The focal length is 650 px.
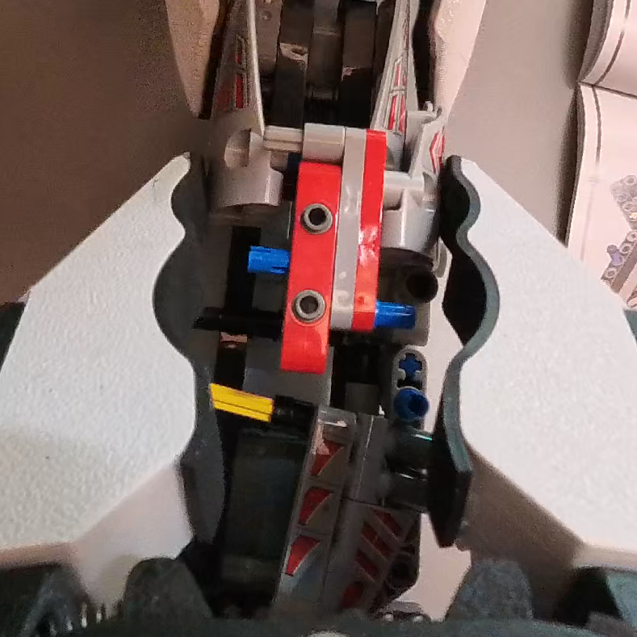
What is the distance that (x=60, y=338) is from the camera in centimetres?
8.7

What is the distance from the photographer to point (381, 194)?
123 mm

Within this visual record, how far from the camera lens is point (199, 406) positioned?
0.263 ft

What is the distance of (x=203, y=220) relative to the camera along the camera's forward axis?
129mm

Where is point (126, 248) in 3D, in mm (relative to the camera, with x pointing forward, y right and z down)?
(102, -30, -12)

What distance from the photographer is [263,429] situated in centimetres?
14.3

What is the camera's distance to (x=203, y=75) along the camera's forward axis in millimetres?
154

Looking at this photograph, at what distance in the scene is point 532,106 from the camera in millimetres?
228

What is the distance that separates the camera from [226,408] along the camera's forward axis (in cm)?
14.0

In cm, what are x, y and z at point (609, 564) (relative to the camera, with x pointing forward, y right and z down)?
(6.6, 2.7, 2.2)

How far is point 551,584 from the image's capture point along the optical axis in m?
0.07
